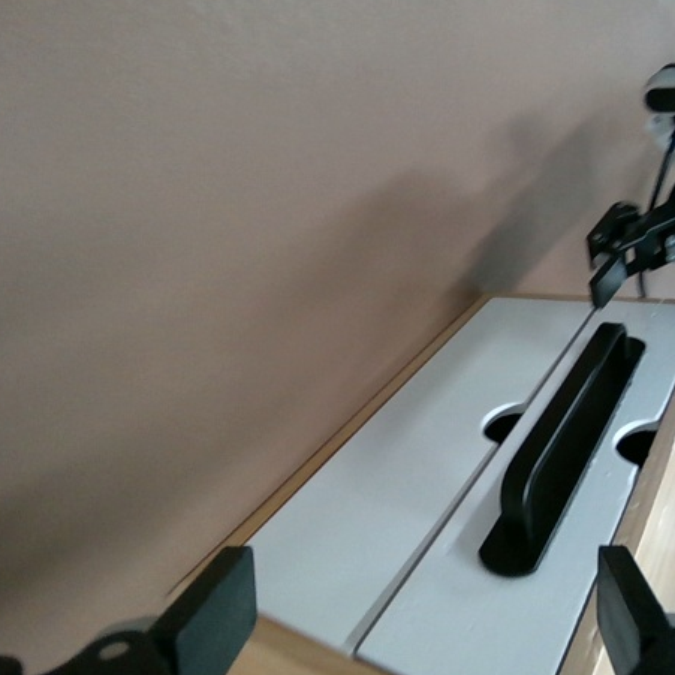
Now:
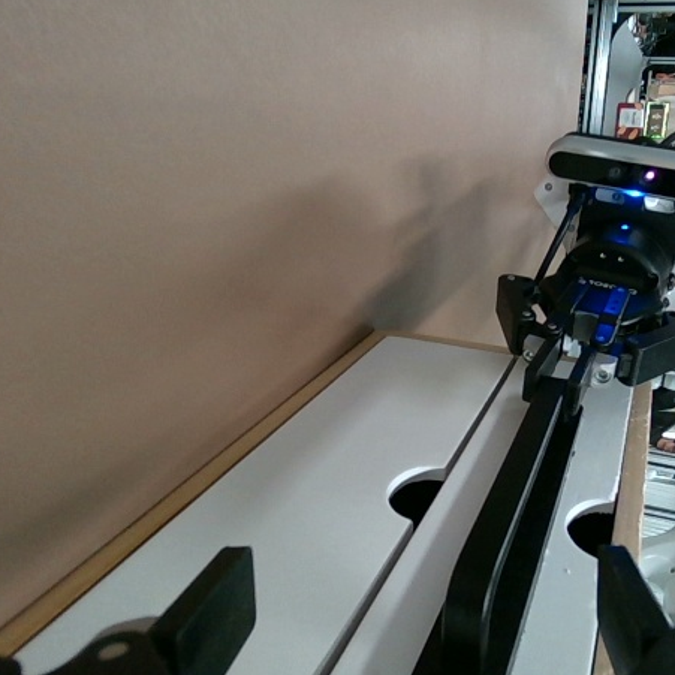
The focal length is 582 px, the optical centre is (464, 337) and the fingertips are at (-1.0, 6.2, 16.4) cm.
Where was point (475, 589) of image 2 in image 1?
[519, 484]
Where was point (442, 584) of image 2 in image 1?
[502, 482]
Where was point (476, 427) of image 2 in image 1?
[555, 367]
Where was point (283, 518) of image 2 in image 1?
[406, 449]
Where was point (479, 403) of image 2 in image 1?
[561, 347]
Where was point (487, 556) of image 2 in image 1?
[530, 460]
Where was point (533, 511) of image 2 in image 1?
[585, 430]
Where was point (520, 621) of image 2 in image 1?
[562, 509]
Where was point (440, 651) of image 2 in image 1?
[503, 528]
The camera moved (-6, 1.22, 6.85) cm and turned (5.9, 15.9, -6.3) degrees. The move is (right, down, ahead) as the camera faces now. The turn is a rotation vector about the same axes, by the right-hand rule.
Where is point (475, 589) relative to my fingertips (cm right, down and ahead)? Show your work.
In image 1: (519, 484)
Lens distortion: small
Without the rotation = (519, 484) rotated by (-5.9, -15.9, 6.3) degrees = (334, 549)
Shift in x = 334 − 475 = -141 px
Pixels from centre = 334 − 464 = -130 px
Depth = (focal length × move right − pixels from centre × move ahead) / shift = (582 × (-6) − (-130) × 6.85) / (-141) = (-3492 − (-890.5)) / (-141) = -2601.5 / (-141) = 18.5 cm
Right of the camera = (x − centre x) × depth / focal length = (475 − 464) × 18.5 / 582 = 0.3 cm
Down from the camera = (y − centre y) × depth / focal length = (589 − 337) × 18.5 / 582 = 8.0 cm
Offset = (right, down, depth) − fingertips = (0.3, 8.0, 18.5) − (-1.0, 6.2, 16.4) = (1.3, 1.8, 2.1) cm
Between the fingers? no
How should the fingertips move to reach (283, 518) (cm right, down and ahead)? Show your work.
In image 1: (406, 449)
Lens distortion: small
Without the rotation = (406, 449) rotated by (-5.9, -15.9, 6.3) degrees = (213, 506)
Shift in x = 213 − 283 = -70 px
Pixels from centre = 213 − 464 = -251 px
Depth = (focal length × move right − pixels from centre × move ahead) / shift = (582 × (-6) − (-251) × 6.85) / (-70) = (-3492 − (-1719.35)) / (-70) = -1772.65 / (-70) = 25.3 cm
Right of the camera = (x − centre x) × depth / focal length = (283 − 464) × 25.3 / 582 = -7.9 cm
Down from the camera = (y − centre y) × depth / focal length = (518 − 337) × 25.3 / 582 = 7.9 cm
Offset = (right, down, depth) − fingertips = (-7.9, 7.9, 25.3) − (-1.0, 6.2, 16.4) = (-6.9, 1.7, 8.9) cm
Between the fingers? no
